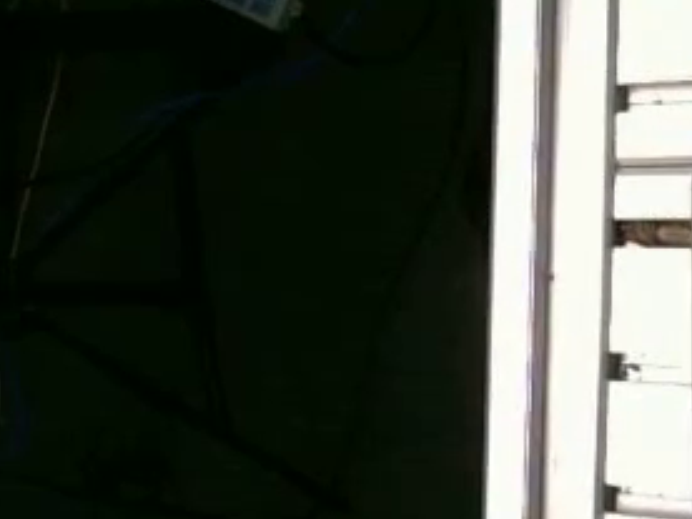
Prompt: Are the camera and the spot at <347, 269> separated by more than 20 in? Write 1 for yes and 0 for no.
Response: 1

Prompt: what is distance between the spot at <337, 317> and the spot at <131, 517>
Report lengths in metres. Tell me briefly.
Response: The distance separating the spot at <337, 317> and the spot at <131, 517> is roughly 0.396 m.

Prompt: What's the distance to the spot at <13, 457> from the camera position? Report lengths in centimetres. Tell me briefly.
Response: Seen from the camera, the spot at <13, 457> lies at a depth of 136.7 cm.

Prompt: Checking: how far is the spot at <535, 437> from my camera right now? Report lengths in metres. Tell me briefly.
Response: The estimated depth of the spot at <535, 437> from the camera is 0.282 m.

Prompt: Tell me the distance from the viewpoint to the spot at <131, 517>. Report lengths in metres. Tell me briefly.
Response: The spot at <131, 517> lies at roughly 1.283 m from the camera.

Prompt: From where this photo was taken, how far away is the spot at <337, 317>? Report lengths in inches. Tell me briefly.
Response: The estimated depth of the spot at <337, 317> from the camera is 46.1 in.

